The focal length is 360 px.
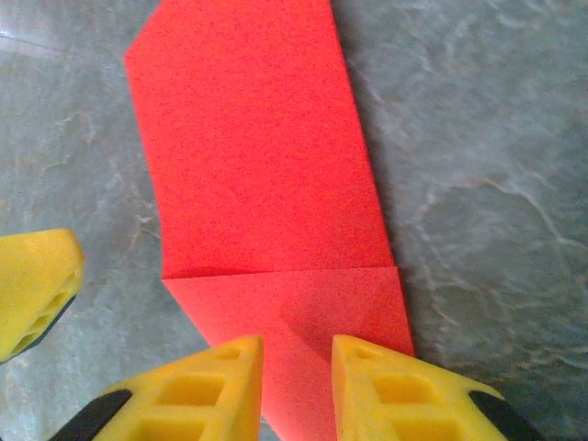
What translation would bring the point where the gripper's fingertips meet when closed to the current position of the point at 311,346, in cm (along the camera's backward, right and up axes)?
(-0.5, 0.4, 0.0)

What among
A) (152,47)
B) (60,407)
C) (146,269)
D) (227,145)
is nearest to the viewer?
(227,145)

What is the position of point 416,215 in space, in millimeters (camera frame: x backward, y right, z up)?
(-81, 27, 0)

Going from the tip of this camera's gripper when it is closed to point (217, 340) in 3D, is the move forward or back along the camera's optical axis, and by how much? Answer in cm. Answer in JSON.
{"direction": "forward", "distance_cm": 3.3}

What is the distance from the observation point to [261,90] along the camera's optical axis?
0.102 metres

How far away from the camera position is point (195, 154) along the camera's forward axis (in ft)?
0.412

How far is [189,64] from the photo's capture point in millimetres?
124

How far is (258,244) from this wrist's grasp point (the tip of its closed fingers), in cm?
3.3

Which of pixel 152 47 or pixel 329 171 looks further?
pixel 152 47

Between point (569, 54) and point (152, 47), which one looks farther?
point (152, 47)

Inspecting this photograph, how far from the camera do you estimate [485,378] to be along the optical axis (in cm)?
7.4

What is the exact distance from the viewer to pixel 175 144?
13.3 cm

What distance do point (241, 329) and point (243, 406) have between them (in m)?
0.052

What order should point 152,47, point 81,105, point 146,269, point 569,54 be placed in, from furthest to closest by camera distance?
point 81,105
point 146,269
point 152,47
point 569,54

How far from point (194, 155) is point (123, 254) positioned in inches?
3.32

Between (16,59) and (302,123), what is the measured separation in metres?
0.296

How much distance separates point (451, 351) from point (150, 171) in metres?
0.135

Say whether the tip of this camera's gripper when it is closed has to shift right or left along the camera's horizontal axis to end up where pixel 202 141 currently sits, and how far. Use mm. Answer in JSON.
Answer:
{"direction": "left", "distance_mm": 33}

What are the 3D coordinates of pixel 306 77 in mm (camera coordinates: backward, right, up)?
(-92, 2, 36)

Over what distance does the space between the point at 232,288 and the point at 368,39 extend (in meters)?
0.083

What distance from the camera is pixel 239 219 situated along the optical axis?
11.3cm

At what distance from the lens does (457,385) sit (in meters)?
0.066

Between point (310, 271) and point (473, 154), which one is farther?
point (310, 271)

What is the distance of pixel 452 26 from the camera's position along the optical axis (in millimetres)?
73

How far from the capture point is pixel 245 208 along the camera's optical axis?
0.364 ft

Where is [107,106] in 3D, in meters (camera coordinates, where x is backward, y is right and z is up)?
(-0.179, -0.096, 0.056)

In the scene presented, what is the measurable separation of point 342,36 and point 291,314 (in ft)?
0.247
